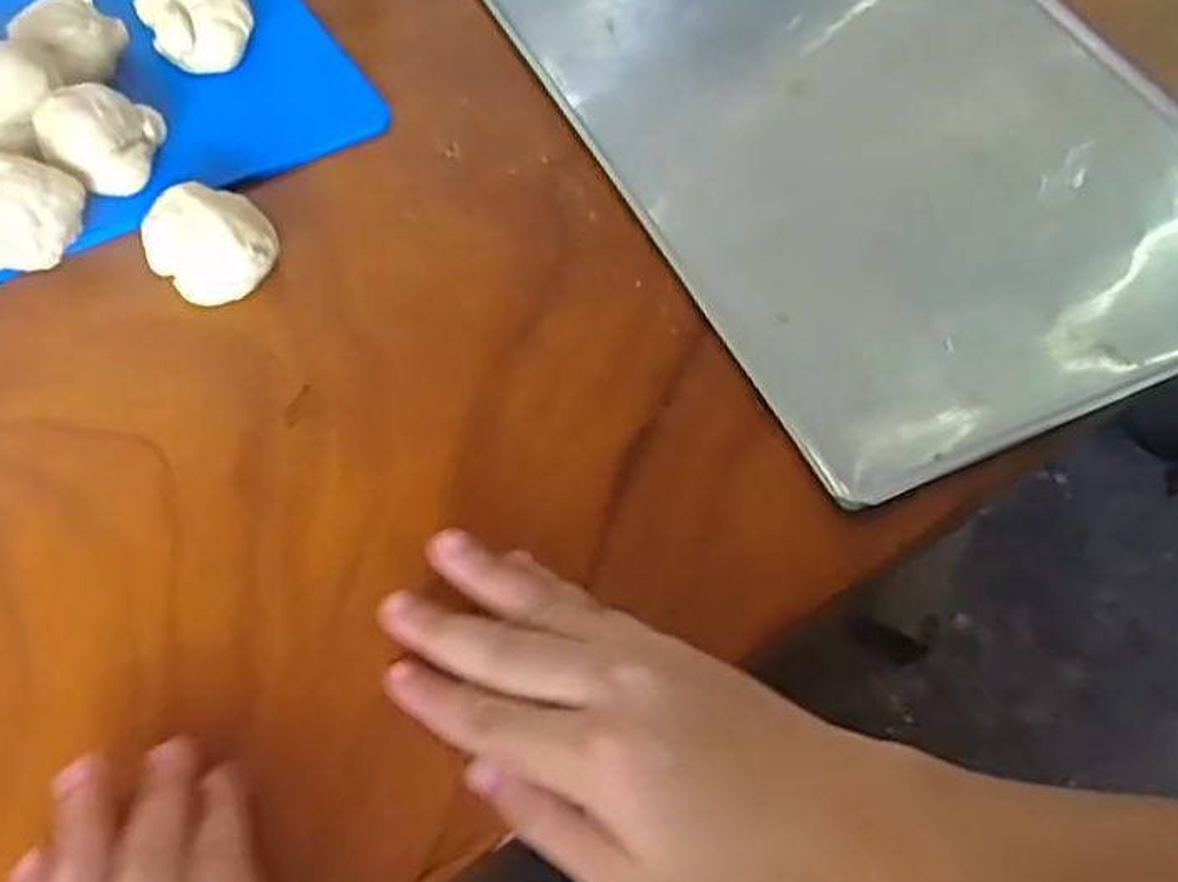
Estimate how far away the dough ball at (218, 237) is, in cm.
45.5
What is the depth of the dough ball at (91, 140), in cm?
46.8
